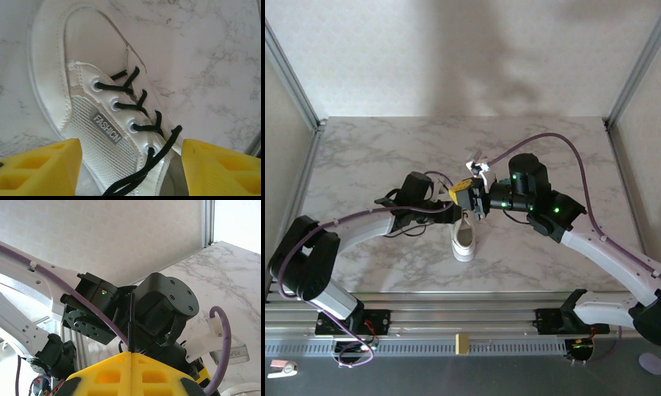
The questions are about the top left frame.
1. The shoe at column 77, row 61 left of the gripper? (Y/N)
Y.
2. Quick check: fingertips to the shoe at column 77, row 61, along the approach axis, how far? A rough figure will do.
Close to 0.03 m.
